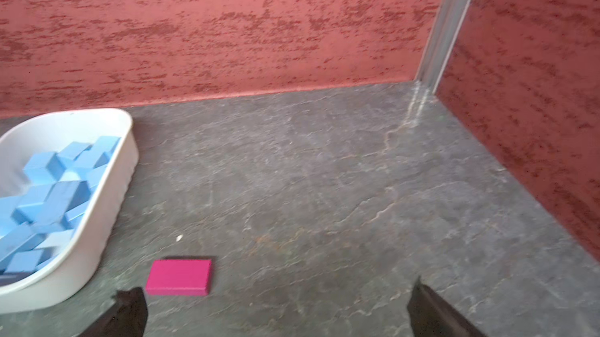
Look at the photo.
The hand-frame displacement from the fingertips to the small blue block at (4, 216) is 30.9 cm to the left, 11.2 cm down and 17.8 cm forward.
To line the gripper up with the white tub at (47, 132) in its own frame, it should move 32.9 cm to the left and 6.4 cm down.
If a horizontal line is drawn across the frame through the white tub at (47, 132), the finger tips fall below it.
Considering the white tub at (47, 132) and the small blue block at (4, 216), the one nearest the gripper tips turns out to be the small blue block.
